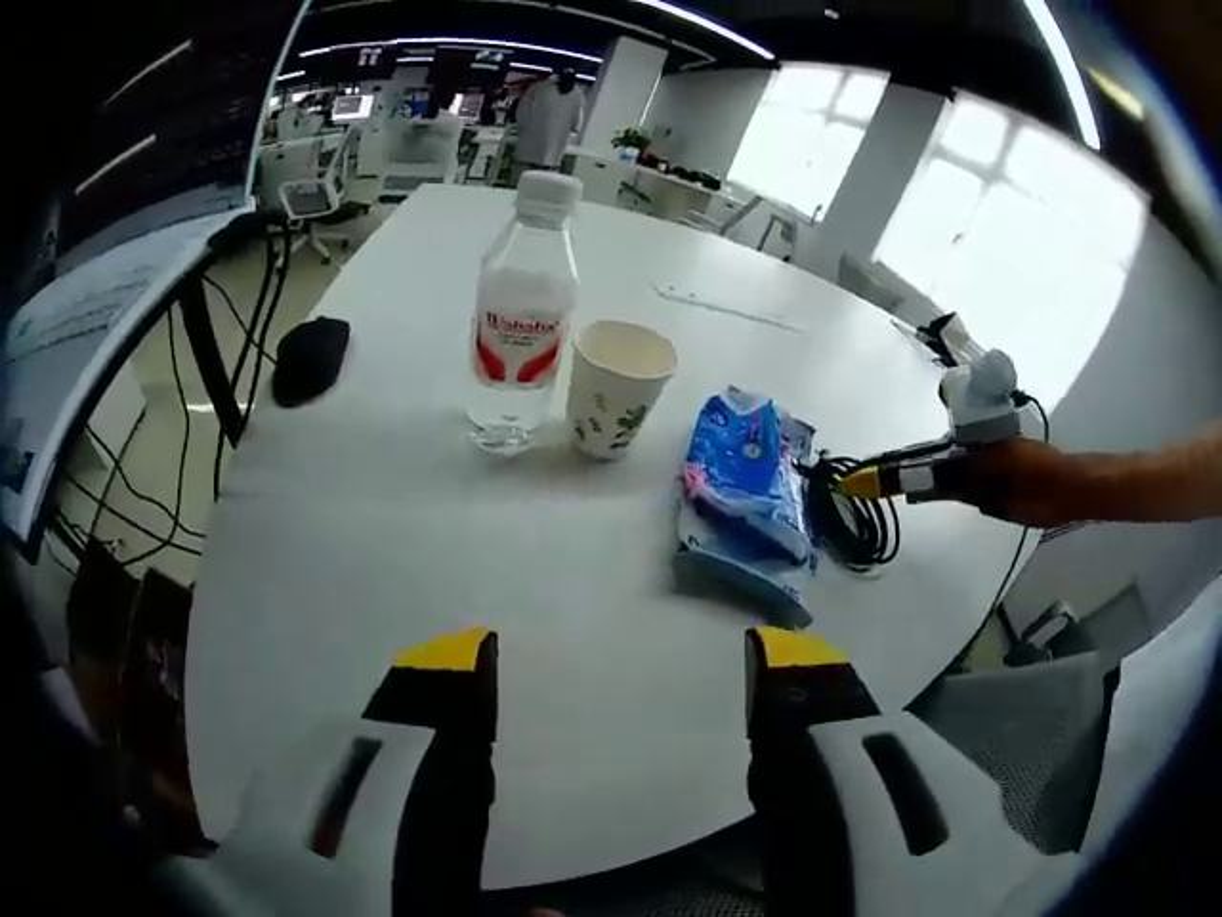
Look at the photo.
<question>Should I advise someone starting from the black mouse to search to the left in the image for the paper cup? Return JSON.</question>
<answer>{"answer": "no"}</answer>
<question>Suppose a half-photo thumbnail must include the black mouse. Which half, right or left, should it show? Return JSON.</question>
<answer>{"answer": "left"}</answer>
